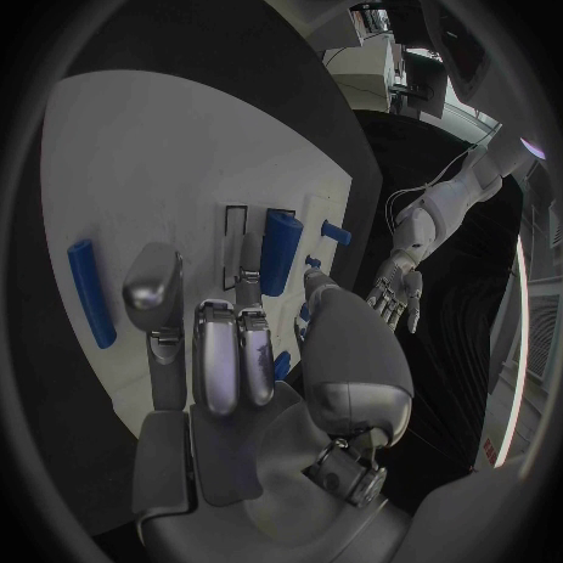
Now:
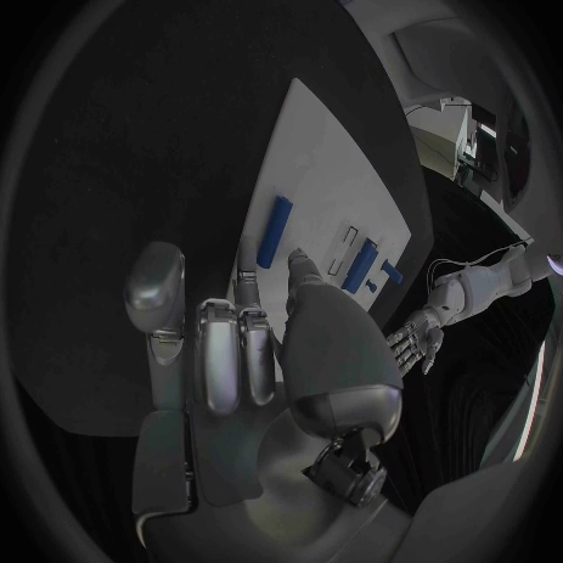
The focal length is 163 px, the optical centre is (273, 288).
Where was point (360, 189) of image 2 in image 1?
[231, 144]
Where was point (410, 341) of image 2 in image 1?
[386, 298]
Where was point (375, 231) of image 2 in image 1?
[289, 196]
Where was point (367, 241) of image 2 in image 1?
[270, 214]
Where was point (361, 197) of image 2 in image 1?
[240, 156]
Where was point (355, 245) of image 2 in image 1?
[254, 229]
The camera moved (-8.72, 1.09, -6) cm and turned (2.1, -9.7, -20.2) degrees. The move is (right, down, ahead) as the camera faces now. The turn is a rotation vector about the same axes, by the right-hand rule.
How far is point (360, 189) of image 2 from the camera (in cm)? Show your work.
Same point in image 1: (231, 144)
Lens distortion: too large to triangulate
Depth ≈ 16.6 cm
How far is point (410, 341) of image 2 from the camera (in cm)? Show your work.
Same point in image 1: (386, 298)
Lens distortion: too large to triangulate
Depth ≈ 32.4 cm
